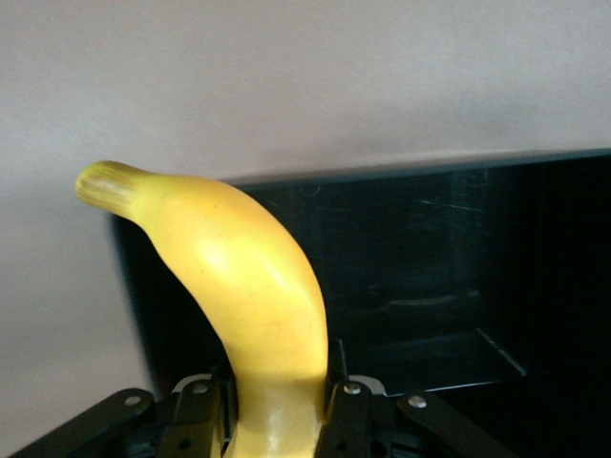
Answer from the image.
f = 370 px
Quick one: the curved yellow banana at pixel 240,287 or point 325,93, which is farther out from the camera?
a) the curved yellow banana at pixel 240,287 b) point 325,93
b) point 325,93

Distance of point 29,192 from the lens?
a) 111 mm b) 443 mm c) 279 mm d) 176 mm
c) 279 mm

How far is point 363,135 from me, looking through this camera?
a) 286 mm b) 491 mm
a) 286 mm

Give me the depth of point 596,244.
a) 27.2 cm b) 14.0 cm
a) 27.2 cm

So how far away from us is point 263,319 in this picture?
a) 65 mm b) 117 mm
b) 117 mm

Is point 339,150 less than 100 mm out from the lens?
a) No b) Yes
a) No

